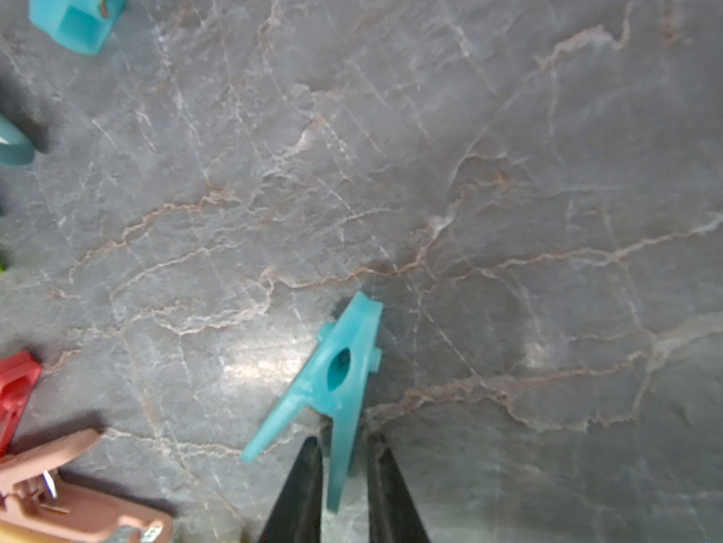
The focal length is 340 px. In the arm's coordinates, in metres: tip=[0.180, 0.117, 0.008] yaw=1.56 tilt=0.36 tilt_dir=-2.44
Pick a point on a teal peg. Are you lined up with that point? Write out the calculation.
Teal peg: at (336, 368)
Where the gripper would land: (339, 459)
Gap right in the picture ≈ 0.000 m
Gap up in the picture ≈ 0.027 m
Picture right, in the arm's axes = (cos(yaw), sin(yaw)) = (cos(1.56), sin(1.56)) = (0.011, 1.000)
Picture up, in the arm's axes = (-sin(yaw), cos(yaw)) = (-1.000, 0.011)
Move = gap right × picture right + gap up × picture up = 0.000 × (0.011, 1.000) + 0.027 × (-1.000, 0.011) = (-0.027, 0.000) m
New position = tip + move = (0.180, 0.117) + (-0.027, 0.000) = (0.153, 0.117) m
Distance to move = √((-0.027)² + 0.000²) = 0.027 m
Lined up (within 0.02 m)? 0.027 ≥ 0.02, so no
